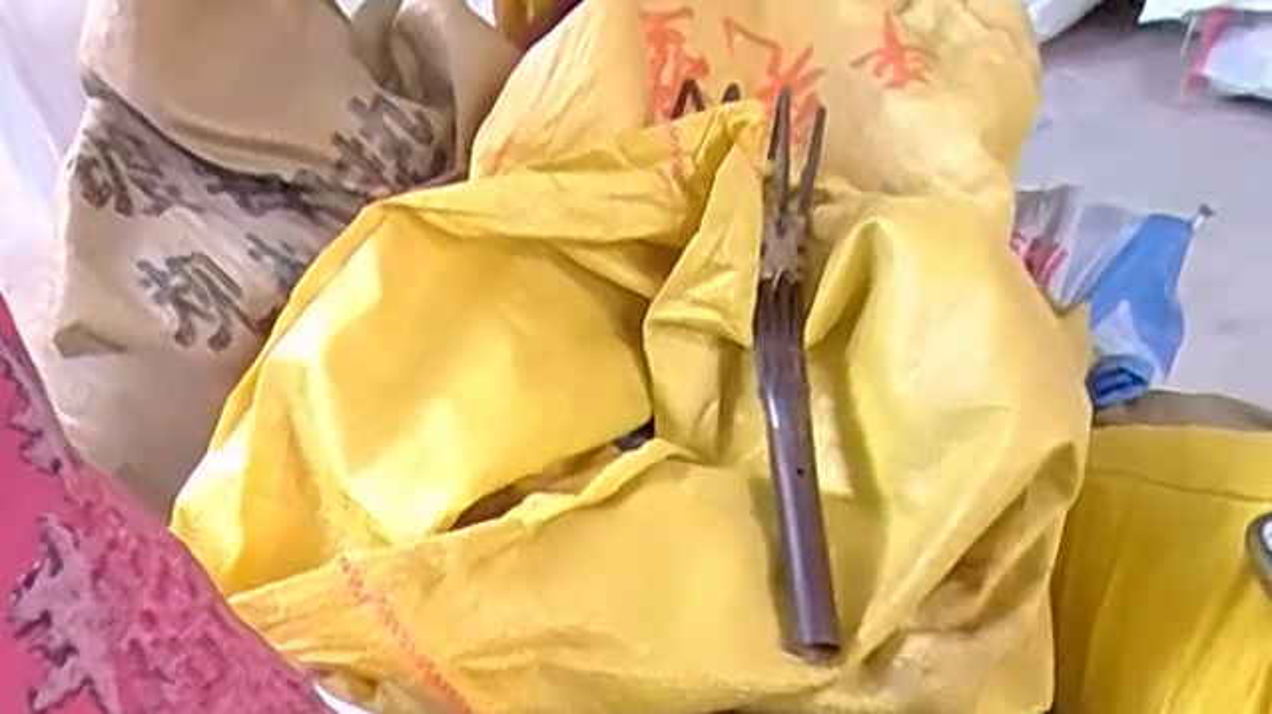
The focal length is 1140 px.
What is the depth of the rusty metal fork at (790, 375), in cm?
47.8
